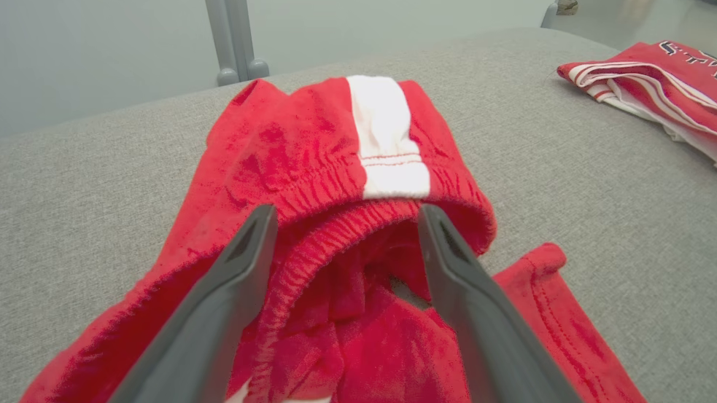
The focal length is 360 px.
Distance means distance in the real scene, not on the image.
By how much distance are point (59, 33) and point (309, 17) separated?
15.83 inches

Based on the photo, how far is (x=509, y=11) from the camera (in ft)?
3.136

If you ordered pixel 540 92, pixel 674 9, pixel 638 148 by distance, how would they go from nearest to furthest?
pixel 638 148 < pixel 540 92 < pixel 674 9

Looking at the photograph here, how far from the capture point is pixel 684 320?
18.5cm

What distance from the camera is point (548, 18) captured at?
104.2 centimetres

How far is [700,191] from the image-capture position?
0.258 m

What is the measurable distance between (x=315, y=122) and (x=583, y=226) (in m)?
0.187

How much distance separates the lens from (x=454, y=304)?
0.080 m

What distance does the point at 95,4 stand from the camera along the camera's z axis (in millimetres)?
458

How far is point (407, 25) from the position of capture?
80.2cm

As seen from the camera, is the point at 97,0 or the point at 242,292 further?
the point at 97,0

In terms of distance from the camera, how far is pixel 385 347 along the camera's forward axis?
139 mm

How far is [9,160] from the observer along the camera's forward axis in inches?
9.21

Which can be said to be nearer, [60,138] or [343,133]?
[343,133]

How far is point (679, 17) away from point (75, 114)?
2.982 meters

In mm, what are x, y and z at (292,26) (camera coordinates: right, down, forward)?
(-123, -328, 652)

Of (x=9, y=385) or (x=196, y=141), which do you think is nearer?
(x=9, y=385)

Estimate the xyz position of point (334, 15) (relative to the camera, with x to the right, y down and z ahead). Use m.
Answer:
(-0.046, -0.365, 0.687)

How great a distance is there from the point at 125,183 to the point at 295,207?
168 millimetres

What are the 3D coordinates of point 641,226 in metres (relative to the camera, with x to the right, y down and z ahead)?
(0.178, 0.016, 0.229)

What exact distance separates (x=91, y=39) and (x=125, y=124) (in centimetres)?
32.9

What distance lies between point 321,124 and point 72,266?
0.151 m

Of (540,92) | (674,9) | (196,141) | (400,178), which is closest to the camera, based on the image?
(400,178)
